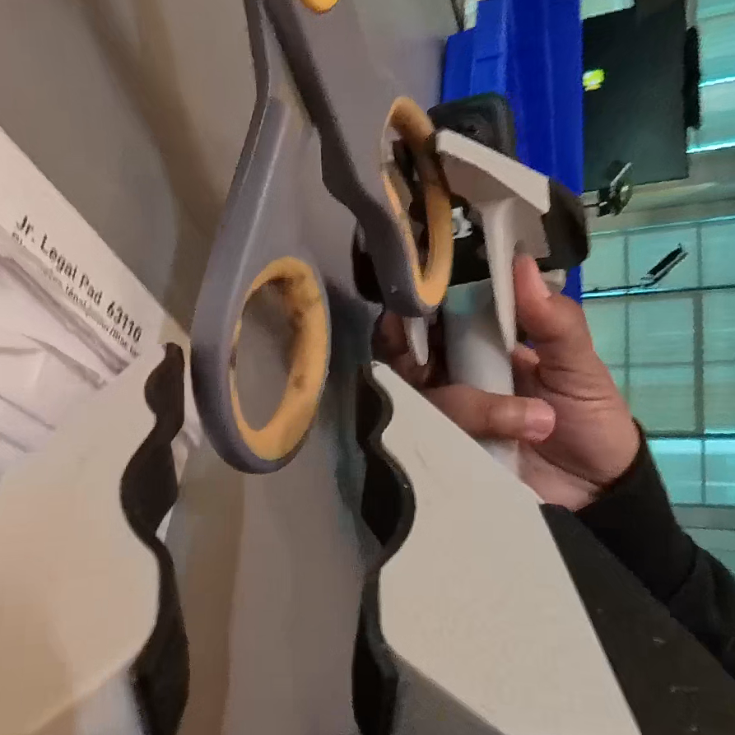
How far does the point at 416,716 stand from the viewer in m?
0.069

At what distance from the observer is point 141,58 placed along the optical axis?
17.2 centimetres

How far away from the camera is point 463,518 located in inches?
3.57

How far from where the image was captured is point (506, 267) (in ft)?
0.731
